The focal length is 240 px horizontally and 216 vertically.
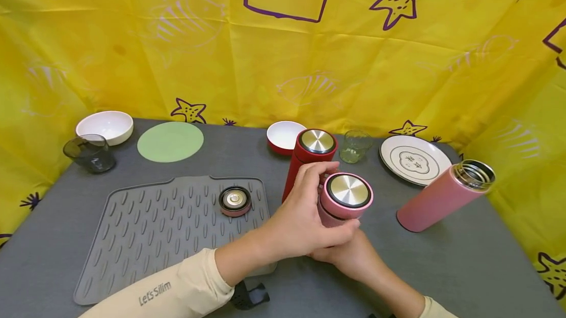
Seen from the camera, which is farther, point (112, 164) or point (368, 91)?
point (368, 91)

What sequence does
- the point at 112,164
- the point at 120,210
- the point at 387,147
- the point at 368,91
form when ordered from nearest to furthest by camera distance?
the point at 120,210, the point at 112,164, the point at 368,91, the point at 387,147

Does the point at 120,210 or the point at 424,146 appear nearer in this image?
the point at 120,210

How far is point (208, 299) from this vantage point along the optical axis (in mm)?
267

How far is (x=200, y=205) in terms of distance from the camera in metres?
0.50

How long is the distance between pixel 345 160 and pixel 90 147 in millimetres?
605

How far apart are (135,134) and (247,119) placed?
0.948ft

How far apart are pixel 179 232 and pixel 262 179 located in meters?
0.21

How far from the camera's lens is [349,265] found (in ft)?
1.19

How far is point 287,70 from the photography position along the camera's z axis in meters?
0.52

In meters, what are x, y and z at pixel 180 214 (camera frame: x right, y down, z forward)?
(-0.207, 0.124, 0.484)

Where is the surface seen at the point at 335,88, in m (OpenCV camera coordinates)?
(0.134, -0.200, 0.595)

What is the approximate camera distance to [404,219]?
525 millimetres

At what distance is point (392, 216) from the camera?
536 millimetres

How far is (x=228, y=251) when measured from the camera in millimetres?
286

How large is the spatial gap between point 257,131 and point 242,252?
0.46 m

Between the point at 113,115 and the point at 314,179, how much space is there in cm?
56.2

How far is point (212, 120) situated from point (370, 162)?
1.509ft

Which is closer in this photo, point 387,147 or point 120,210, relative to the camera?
point 120,210

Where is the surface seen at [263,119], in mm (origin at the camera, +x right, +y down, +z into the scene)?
(-54, -122, 660)

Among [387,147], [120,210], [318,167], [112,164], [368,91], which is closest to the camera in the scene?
[318,167]

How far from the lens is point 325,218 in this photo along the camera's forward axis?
31.9cm

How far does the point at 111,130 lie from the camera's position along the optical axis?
59.9cm
